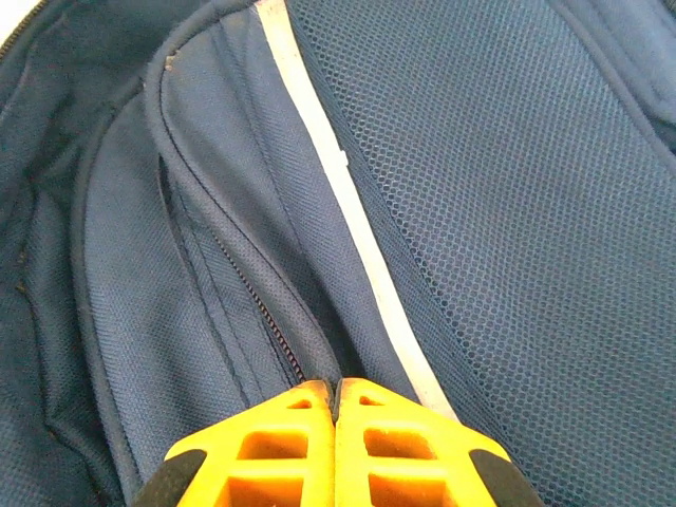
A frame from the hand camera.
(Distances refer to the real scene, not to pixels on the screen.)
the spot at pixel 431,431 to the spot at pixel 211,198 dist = 7 centimeters
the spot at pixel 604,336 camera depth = 10 centimeters
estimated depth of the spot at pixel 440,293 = 10 centimeters
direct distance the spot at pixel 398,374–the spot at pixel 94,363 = 9 centimeters
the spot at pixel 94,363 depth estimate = 12 centimeters
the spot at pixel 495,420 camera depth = 9 centimeters
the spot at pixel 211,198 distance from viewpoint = 11 centimeters
